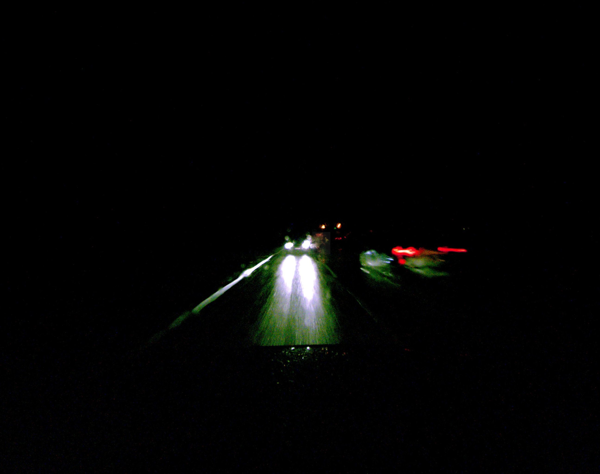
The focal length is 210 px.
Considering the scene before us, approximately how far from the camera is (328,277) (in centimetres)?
851

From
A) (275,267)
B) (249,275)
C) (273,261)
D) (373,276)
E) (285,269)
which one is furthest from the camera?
(273,261)

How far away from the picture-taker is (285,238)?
46.9 meters

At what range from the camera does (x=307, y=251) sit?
21.9 m

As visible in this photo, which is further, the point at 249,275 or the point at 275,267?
the point at 275,267

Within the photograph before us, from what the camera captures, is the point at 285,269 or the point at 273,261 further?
the point at 273,261

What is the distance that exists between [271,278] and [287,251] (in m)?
14.7

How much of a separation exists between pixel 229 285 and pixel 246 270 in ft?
9.21

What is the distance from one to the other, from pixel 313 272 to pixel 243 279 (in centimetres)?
322

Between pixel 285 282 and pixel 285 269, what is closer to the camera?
pixel 285 282

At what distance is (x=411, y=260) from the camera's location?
204 inches

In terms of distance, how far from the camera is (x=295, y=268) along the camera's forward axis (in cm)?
1112

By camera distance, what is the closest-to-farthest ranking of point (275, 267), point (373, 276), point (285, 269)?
point (373, 276), point (285, 269), point (275, 267)

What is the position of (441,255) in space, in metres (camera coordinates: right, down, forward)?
(3.05, 0.34, 4.59)

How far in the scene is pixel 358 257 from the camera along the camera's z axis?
53.9ft

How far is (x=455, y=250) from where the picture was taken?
15.3ft

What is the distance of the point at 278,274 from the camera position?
9.59 meters

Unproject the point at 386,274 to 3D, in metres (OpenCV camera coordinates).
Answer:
(2.68, 1.09, 6.60)

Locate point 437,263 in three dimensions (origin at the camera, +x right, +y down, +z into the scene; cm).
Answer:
(301, 54, 465)

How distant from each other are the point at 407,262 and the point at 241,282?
5.70m

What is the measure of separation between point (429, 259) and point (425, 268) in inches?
9.3

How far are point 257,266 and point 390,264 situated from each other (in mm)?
7319

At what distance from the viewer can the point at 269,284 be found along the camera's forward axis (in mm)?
7661
